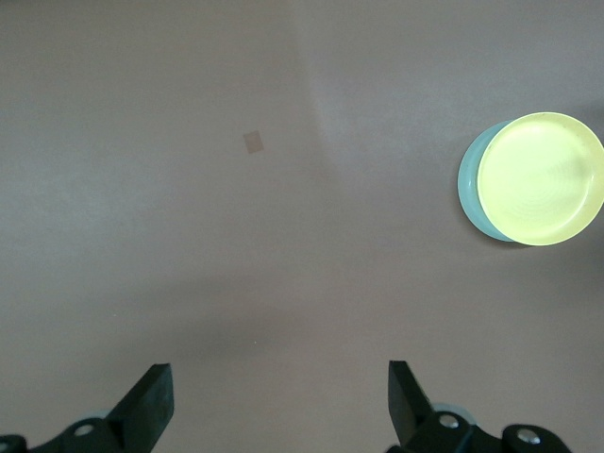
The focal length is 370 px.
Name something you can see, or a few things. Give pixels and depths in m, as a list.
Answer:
- yellow plate (540, 177): 0.521 m

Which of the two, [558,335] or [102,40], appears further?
[558,335]

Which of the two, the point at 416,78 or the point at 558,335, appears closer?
the point at 416,78

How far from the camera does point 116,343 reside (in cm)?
57.2

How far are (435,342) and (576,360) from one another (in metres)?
0.223

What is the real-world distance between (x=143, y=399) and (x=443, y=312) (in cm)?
51.7

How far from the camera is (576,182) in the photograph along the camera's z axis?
1.708 ft

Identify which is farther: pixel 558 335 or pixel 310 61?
pixel 558 335

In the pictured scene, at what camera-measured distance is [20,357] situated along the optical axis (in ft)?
1.890

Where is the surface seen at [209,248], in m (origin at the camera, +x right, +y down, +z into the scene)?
(-0.144, 0.027, 0.554)

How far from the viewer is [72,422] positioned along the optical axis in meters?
0.586

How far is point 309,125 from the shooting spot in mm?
535

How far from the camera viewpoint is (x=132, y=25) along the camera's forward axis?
1.719ft

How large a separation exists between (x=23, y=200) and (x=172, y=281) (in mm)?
257

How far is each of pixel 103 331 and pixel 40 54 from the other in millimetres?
424

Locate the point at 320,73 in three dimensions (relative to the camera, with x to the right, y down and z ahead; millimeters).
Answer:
(22, -228, 528)

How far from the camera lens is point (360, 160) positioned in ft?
1.770

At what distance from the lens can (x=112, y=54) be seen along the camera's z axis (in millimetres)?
528
